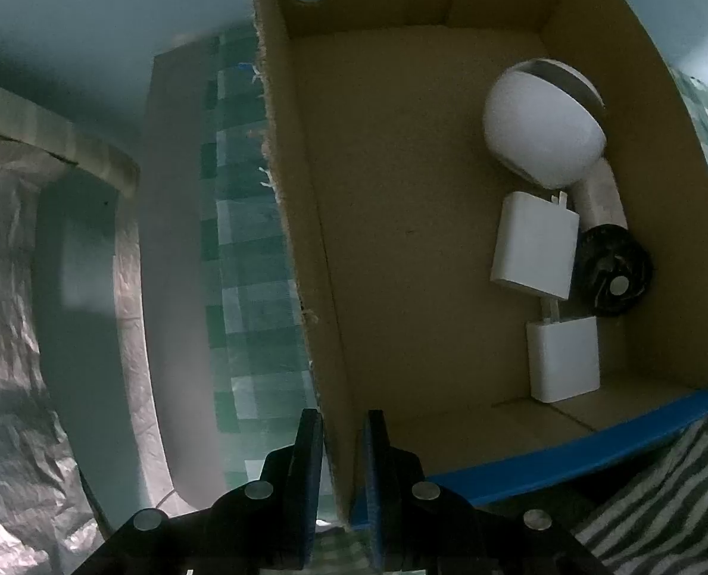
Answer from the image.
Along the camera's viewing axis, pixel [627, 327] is 215 mm out.
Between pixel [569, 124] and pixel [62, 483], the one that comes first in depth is pixel [569, 124].
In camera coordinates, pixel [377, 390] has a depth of 224 mm.
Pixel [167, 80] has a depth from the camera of 243 mm.
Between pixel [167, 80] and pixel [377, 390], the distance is 295 mm.
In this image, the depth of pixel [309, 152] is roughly 232 mm.
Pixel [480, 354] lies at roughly 225 mm from the camera.
